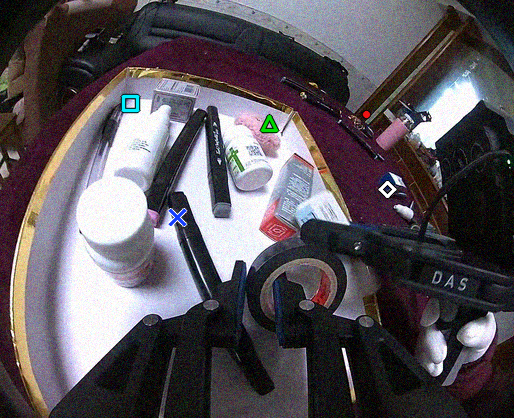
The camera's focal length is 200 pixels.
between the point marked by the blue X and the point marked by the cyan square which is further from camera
The point marked by the cyan square
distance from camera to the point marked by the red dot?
142.2 cm
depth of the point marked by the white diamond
37.9 cm
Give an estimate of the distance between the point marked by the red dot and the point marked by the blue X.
191.6 cm
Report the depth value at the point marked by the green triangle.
24.8 cm
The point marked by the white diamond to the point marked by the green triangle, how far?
31.6 cm
